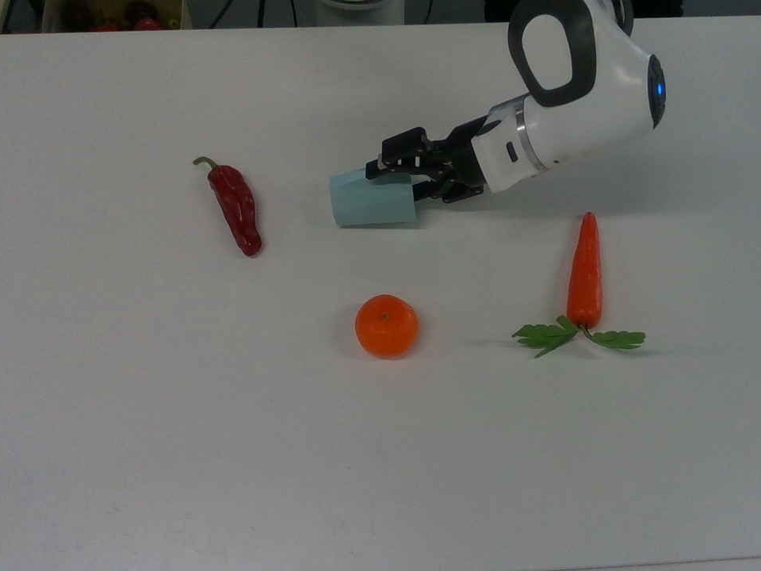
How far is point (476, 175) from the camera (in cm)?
81.1
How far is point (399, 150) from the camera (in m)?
0.817
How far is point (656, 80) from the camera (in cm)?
69.8
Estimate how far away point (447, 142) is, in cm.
81.6
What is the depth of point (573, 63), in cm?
68.5
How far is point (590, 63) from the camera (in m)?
0.690
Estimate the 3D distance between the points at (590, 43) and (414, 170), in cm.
25.2
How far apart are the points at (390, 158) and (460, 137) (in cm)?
8.5
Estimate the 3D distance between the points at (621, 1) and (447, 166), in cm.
26.0
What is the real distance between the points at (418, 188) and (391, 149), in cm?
10.6
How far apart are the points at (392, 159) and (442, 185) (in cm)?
8.2
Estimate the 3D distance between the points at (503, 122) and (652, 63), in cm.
15.5
